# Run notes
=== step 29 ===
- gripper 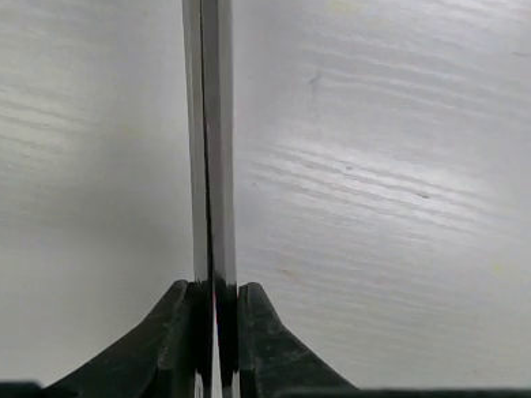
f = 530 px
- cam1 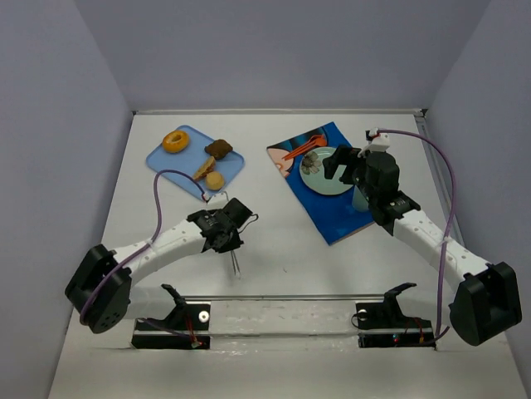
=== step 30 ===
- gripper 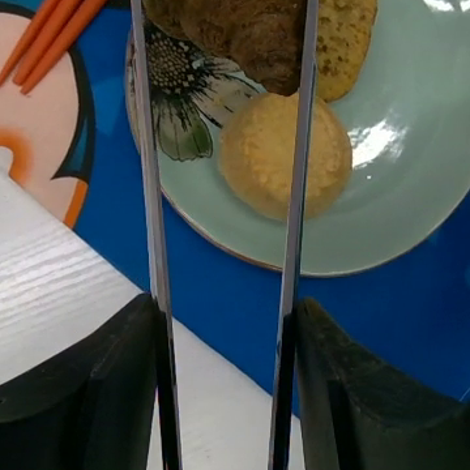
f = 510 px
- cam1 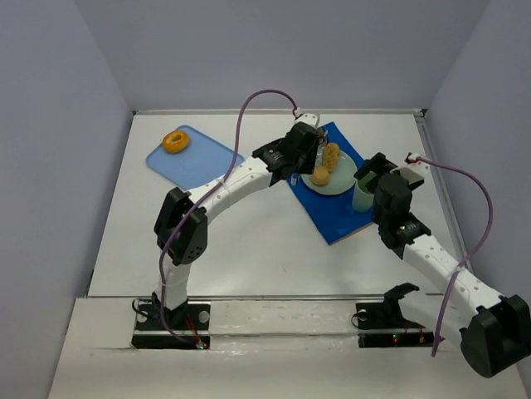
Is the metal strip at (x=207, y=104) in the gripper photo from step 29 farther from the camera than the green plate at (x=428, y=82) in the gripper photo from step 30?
no
